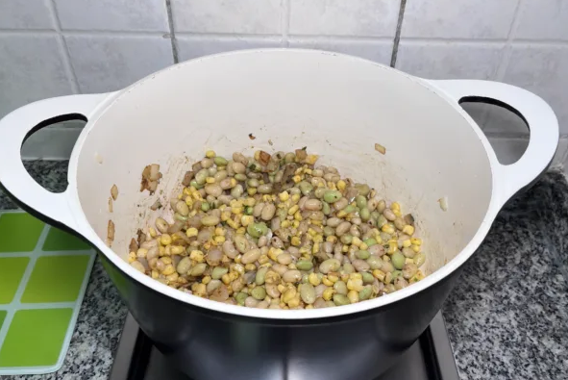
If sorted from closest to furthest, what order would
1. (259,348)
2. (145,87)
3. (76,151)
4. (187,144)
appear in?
(259,348)
(76,151)
(145,87)
(187,144)

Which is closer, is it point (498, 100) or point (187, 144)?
point (498, 100)

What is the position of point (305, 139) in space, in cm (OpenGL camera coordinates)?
(3, 7, -76)

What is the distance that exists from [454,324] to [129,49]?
58cm

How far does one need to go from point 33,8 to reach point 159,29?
0.16 meters

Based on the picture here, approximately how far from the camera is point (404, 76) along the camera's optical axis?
0.62 m

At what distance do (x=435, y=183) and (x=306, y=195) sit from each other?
188mm

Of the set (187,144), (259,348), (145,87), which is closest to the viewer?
(259,348)

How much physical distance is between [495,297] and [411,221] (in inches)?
6.8

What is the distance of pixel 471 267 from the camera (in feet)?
2.58

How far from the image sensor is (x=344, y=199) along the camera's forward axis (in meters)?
0.74

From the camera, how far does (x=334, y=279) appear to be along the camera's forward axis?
0.64 m

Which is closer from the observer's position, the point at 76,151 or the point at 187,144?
the point at 76,151

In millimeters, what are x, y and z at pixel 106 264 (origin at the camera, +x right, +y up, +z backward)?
(-154, -64, -450)

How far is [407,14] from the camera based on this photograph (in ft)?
2.20

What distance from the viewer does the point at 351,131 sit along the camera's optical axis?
0.73m

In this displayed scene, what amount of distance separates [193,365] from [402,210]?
1.21ft

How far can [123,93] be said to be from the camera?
586 mm

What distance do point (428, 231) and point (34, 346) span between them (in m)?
0.54

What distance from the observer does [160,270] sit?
671 mm

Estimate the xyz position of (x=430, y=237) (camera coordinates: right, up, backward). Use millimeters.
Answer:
(194, -62, -687)

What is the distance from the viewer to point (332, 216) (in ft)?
2.41
